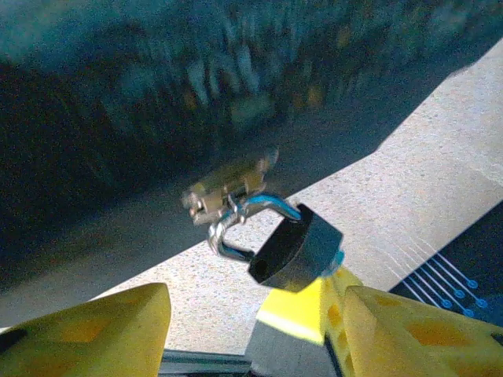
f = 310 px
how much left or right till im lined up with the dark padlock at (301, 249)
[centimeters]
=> right 1.5
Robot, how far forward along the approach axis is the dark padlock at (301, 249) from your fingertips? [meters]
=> 0.012
